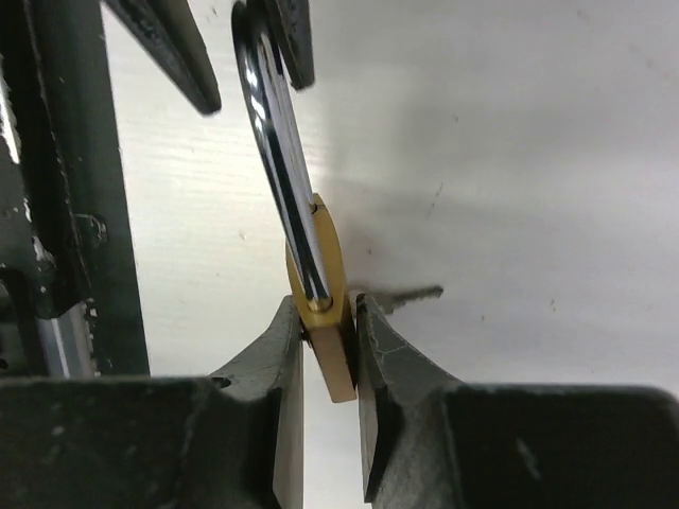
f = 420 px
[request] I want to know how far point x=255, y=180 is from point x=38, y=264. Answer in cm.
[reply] Approx. 11.7 centimetres.
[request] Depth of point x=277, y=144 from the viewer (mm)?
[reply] Approx. 83 millimetres.
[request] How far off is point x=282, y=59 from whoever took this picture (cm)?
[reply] Approx. 8.9 centimetres.
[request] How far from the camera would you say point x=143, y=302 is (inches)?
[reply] Approx. 7.7 inches.
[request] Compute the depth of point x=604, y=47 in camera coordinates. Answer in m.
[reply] Approx. 0.134 metres.
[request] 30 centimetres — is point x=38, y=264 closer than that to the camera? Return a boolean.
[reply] True
